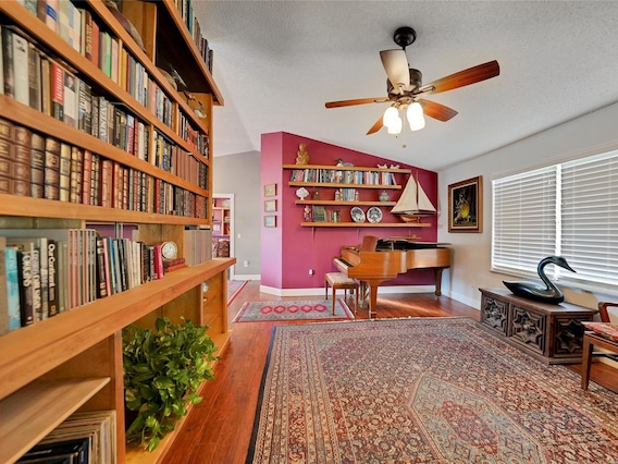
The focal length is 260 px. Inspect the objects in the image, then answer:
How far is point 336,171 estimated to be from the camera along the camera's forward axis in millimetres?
4321

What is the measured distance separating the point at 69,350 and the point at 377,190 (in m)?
4.31

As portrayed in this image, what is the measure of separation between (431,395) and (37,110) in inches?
92.7

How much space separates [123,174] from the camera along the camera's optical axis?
1.23m

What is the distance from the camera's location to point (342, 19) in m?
1.80

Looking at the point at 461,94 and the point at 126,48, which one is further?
the point at 461,94

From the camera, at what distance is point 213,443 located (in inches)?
55.1

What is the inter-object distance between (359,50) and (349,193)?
95.5 inches

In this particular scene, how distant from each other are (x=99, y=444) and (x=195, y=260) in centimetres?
126

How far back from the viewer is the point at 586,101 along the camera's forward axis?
6.65 feet

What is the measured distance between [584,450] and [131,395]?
2.29m

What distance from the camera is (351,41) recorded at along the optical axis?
6.50 feet

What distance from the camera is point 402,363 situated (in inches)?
82.5

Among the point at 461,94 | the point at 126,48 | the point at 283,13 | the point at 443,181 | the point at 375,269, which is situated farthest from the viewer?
the point at 443,181

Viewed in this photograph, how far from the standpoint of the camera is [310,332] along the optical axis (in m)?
2.74

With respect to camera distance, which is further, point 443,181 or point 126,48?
point 443,181

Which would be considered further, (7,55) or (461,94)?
(461,94)

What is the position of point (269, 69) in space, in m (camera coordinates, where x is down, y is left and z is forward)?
(-1.60, 0.38, 2.56)

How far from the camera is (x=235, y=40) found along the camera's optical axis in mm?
2251

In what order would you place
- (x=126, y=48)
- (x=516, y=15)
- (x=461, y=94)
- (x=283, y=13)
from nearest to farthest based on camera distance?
(x=126, y=48)
(x=516, y=15)
(x=283, y=13)
(x=461, y=94)

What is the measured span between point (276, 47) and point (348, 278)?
2658 millimetres

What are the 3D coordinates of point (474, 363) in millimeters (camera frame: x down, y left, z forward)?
(1100, -1402, 2065)

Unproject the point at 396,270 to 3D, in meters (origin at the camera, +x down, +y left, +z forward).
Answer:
(0.49, -1.12, 3.15)
